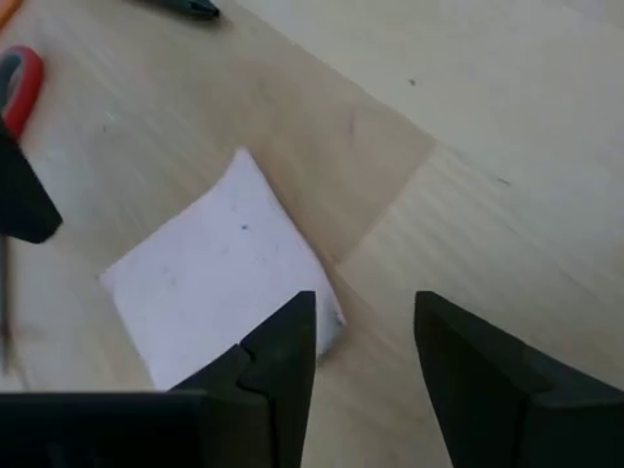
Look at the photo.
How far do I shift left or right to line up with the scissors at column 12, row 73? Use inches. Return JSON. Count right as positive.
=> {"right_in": -8}
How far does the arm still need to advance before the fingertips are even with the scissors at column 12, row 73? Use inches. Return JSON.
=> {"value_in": 7}
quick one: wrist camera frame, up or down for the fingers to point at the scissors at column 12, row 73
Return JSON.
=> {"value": "up"}
